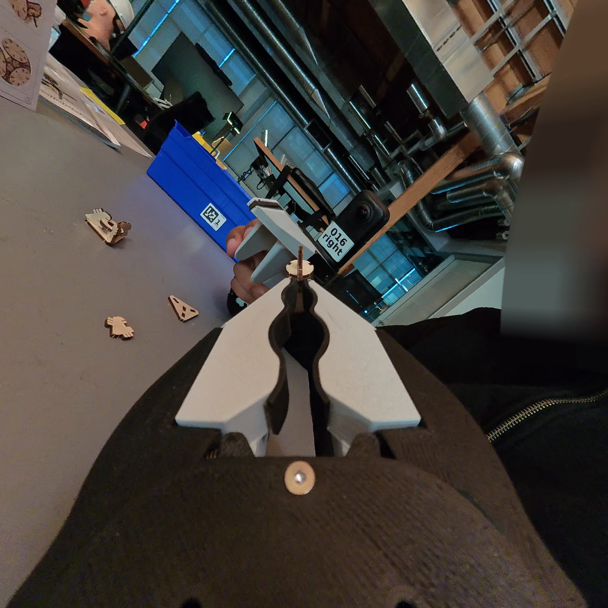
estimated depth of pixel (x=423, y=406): 0.068 meters.
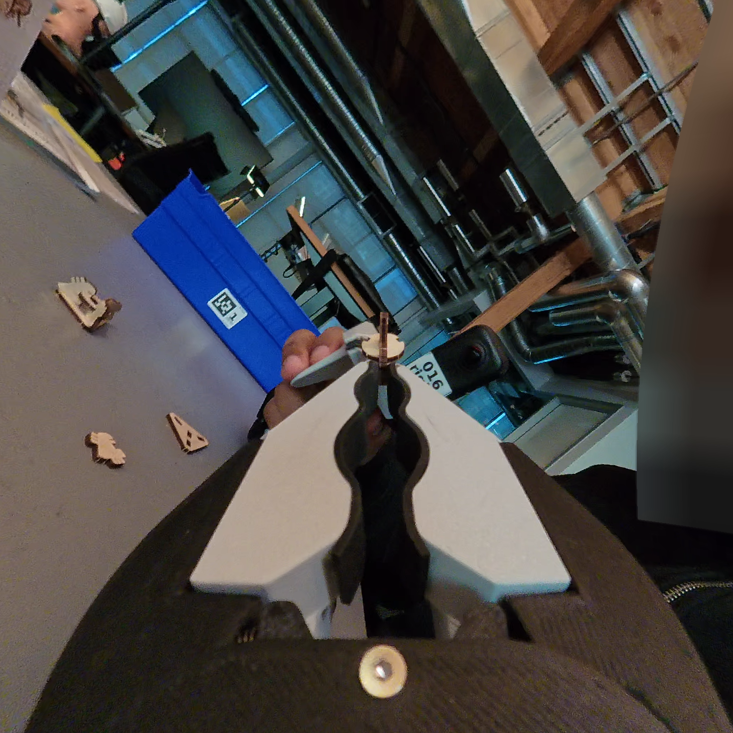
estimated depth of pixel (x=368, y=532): 0.342 meters.
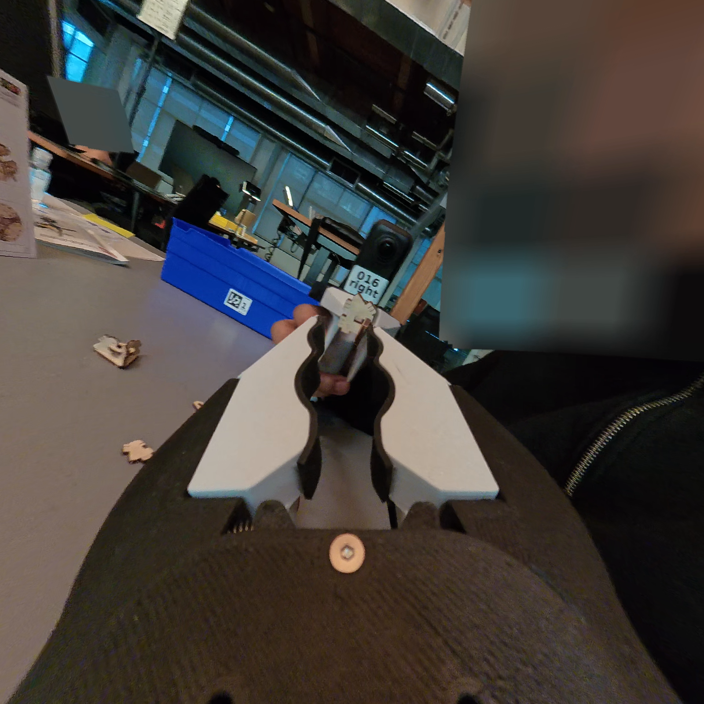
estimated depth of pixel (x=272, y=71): 4.116 meters.
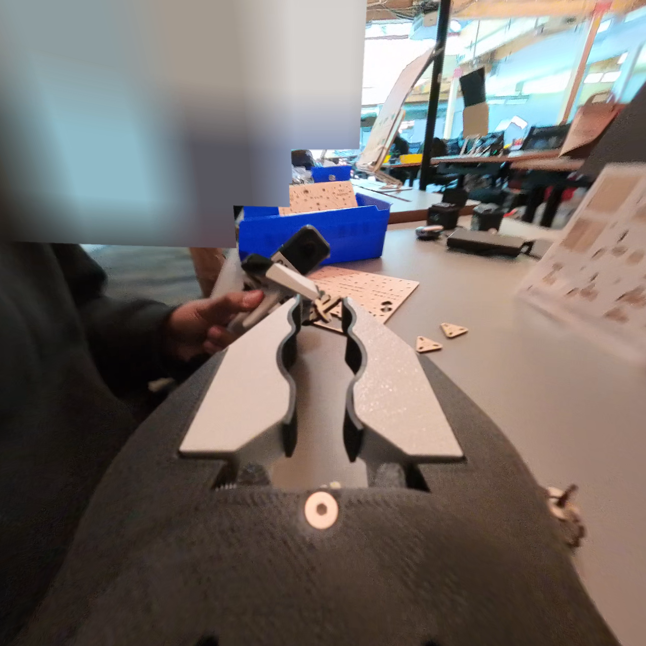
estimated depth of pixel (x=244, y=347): 0.096 meters.
